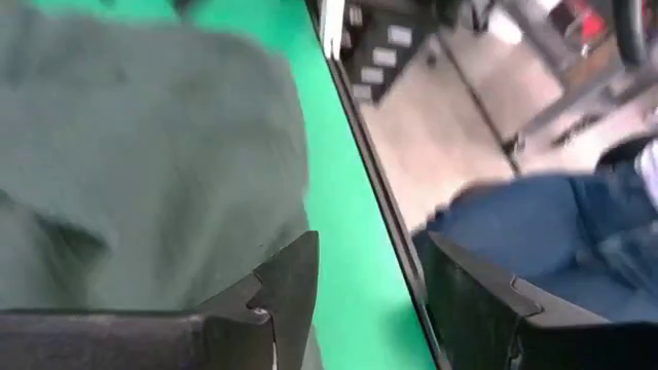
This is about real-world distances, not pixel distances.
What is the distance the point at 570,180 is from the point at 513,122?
1.658m

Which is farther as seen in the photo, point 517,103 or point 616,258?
point 517,103

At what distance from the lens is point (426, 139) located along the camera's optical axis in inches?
68.49

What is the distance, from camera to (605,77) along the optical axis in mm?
1684

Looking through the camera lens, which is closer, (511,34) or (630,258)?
(630,258)

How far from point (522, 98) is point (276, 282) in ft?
9.276

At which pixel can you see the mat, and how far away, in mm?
(350, 256), 278 mm

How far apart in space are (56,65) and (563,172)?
930mm

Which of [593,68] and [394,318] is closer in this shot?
[394,318]

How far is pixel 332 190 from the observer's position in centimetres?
30.3

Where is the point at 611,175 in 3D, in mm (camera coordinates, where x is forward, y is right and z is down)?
(689, 585, -28)

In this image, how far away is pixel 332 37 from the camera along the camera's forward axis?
403mm

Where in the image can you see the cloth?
(144, 163)

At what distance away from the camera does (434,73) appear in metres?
2.126

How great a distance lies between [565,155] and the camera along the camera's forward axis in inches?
89.18

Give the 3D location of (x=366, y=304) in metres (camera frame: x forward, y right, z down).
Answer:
(0.263, 0.027, 0.092)

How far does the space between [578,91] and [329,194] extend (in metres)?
2.045

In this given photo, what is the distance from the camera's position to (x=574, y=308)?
0.195 ft

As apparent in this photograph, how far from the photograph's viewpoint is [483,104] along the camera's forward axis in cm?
216.6
